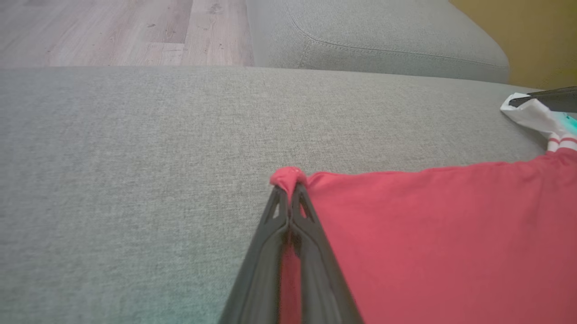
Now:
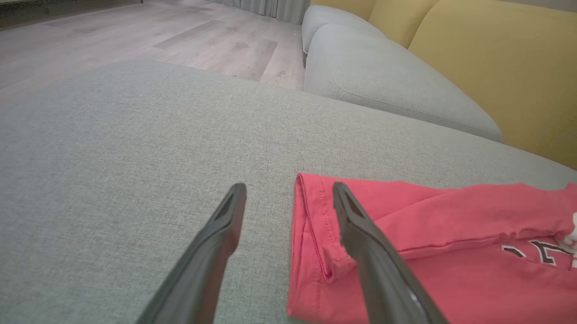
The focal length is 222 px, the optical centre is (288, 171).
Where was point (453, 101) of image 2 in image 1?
[456, 28]
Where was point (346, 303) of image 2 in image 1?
out of view
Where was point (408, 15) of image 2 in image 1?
out of view
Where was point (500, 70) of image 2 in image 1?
out of view
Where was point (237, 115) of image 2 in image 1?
[113, 238]
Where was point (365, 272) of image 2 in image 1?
on the gripper
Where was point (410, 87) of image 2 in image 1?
[403, 16]
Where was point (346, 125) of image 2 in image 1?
[362, 162]
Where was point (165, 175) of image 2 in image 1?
out of view
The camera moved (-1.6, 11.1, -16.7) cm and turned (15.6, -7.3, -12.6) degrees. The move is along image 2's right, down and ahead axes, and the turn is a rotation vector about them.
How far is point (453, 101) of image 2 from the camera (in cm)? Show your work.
Match in image 1: (456, 28)
Lens distortion: too large to triangulate
Estimated depth ~ 61.5 cm
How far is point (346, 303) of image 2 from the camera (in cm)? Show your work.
Match in image 1: out of view, so can't triangulate
Estimated depth ~ 13.3 cm
